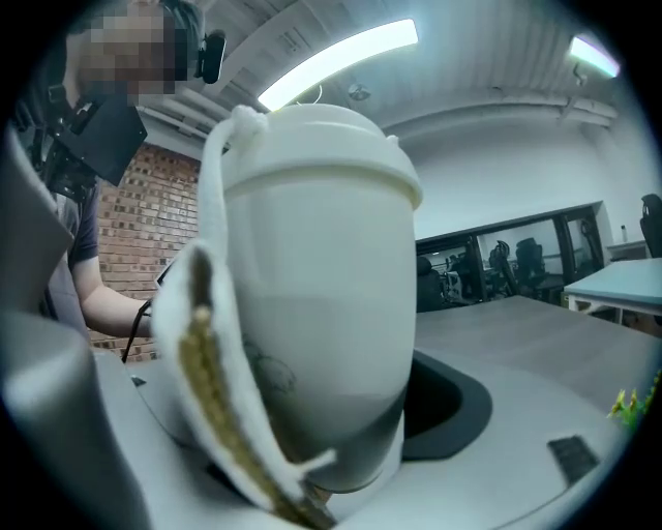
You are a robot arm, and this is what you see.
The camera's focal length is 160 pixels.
depth at the point at x=467, y=238 (meters)	1.6
the point at x=471, y=229 depth (meters)	1.3
the point at x=437, y=314 depth from viewpoint (meters)	0.8
the point at x=417, y=293 z distance from camera (meters)	1.4
the point at x=447, y=213 range from camera (meters)	1.5
distance from camera to the point at x=458, y=166 (meters)	1.4
